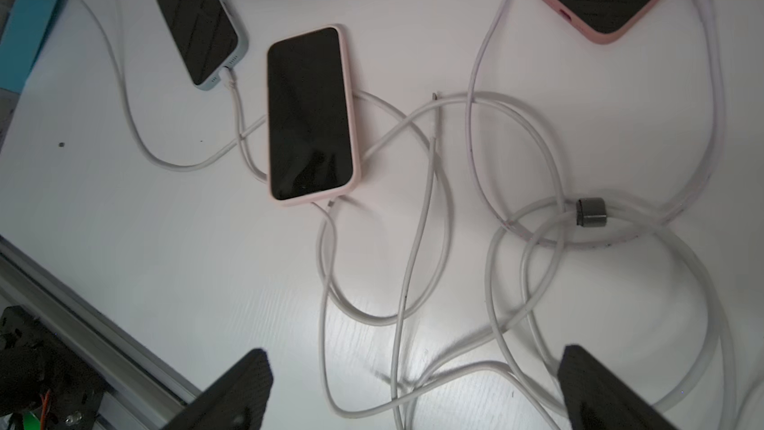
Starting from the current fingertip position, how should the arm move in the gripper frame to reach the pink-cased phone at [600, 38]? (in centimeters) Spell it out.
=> Right by thirteen centimetres, up by eight centimetres, forward by eighteen centimetres
